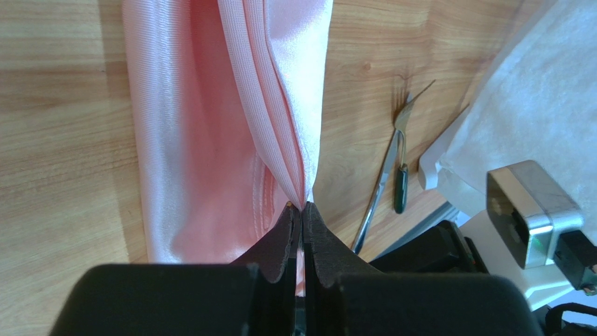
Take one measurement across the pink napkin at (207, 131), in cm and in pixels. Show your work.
Real size ≈ 7.8 cm
Opposite edges: (135, 131), (320, 131)
Apparent size = 320 − 135 = 185 px
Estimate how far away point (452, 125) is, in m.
0.378
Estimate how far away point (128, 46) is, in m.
0.108
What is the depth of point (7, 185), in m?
0.102
